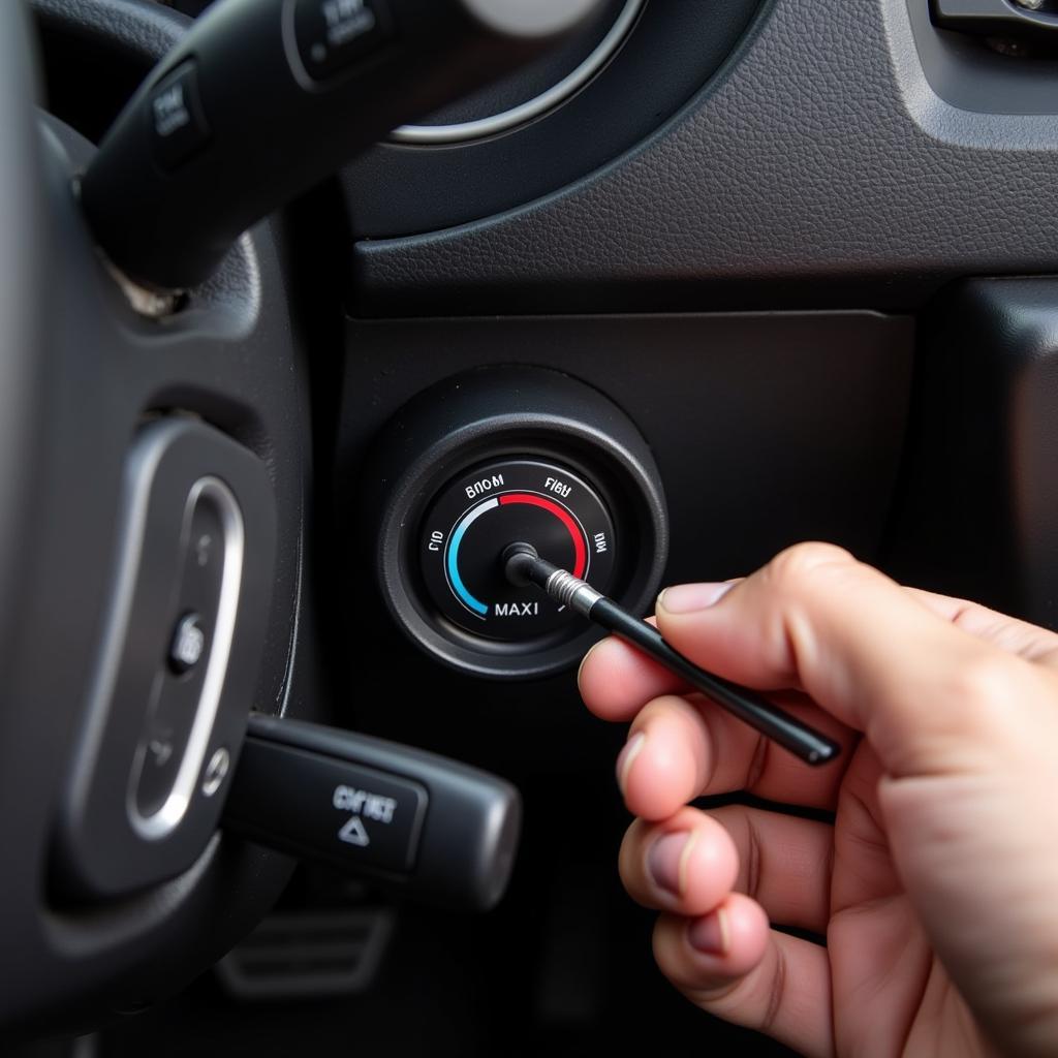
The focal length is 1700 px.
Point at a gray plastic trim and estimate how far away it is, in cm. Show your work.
Location: (214, 671)
Endpoints: (163, 836), (229, 490)
Size in the image = sqrt((229 - 163)^2 + (836 - 490)^2) = 352 px
Actual size: about 6.7 cm
Distance = focal length * actual size / size in the image = 1700 * 6.7 / 352 = 32.4 cm
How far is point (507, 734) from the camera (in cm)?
46.1
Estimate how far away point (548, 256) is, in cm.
39.1
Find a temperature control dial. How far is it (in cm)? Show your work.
Location: (500, 525)
Endpoints: (431, 595), (598, 493)
Size in the image = sqrt((598 - 431)^2 + (595 - 493)^2) = 196 px
Actual size: about 4.8 cm
Distance = focal length * actual size / size in the image = 1700 * 4.8 / 196 = 41.6 cm
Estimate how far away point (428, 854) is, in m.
0.317
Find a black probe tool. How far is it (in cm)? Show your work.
Location: (663, 654)
Endpoints: (504, 549), (832, 758)
Size in the image = sqrt((832 - 504)^2 + (758 - 549)^2) = 389 px
Actual size: about 8.2 cm
Distance = focal length * actual size / size in the image = 1700 * 8.2 / 389 = 35.8 cm
